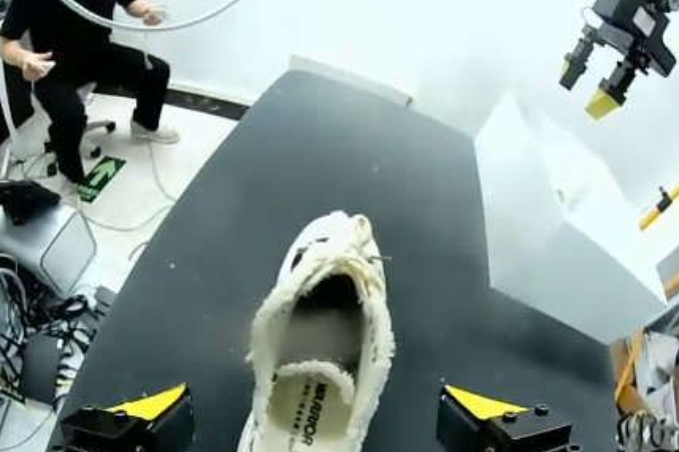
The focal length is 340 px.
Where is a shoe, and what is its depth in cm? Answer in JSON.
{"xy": [322, 343], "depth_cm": 21.9}
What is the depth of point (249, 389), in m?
0.257
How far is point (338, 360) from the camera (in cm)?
21.3
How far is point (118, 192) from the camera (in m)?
1.195
